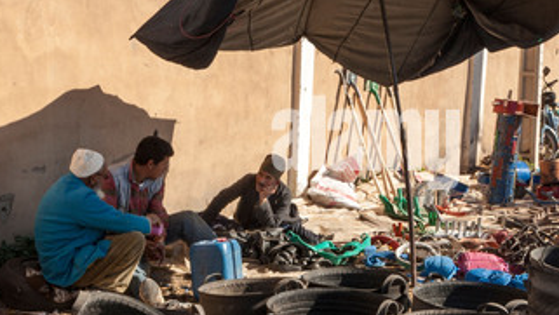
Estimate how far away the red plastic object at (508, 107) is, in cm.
914.1
